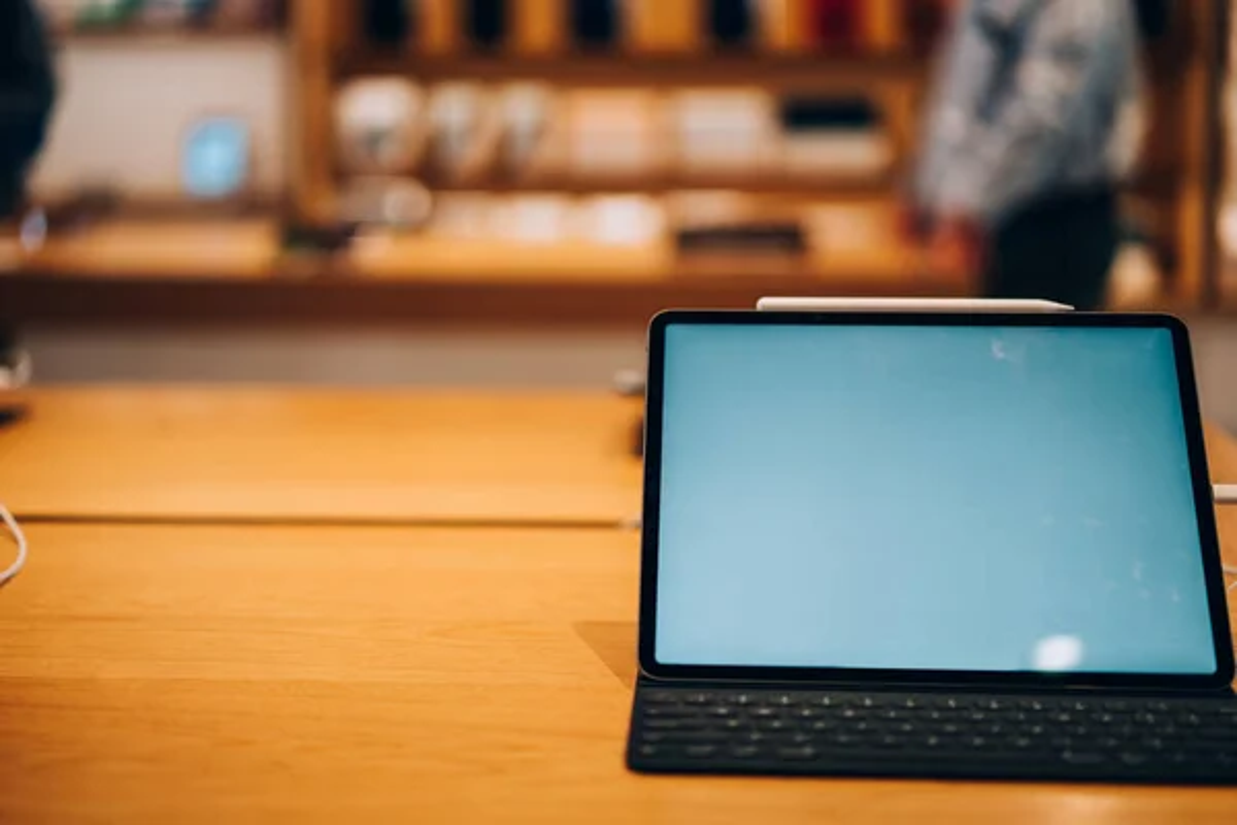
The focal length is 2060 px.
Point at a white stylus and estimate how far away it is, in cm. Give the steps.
Pixel: (906, 306)
Opposite edges: (757, 302), (1071, 310)
Size in pixels = √((1071 − 757)² + (310 − 302)²) = 314 px
Real size ≈ 16.2 cm
Distance from the camera = focal length × real size ÷ size in pixels = 2060 × 16.2 ÷ 314 = 106.3 cm
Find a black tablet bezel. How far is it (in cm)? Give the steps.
Pixel: (937, 677)
Opposite edges: (644, 496), (1213, 524)
Size in pixels = √((1213 − 644)² + (524 − 496)²) = 570 px
Real size ≈ 28.1 cm
Distance from the camera = focal length × real size ÷ size in pixels = 2060 × 28.1 ÷ 570 = 101.6 cm
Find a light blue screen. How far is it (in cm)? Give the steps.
Pixel: (928, 502)
Opposite edges: (664, 485), (1192, 514)
Size in pixels = √((1192 − 664)² + (514 − 485)²) = 529 px
Real size ≈ 26.4 cm
Distance from the camera = focal length × real size ÷ size in pixels = 2060 × 26.4 ÷ 529 = 102.8 cm
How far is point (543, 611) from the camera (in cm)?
108.4
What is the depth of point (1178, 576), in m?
1.015
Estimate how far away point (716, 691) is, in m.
0.996
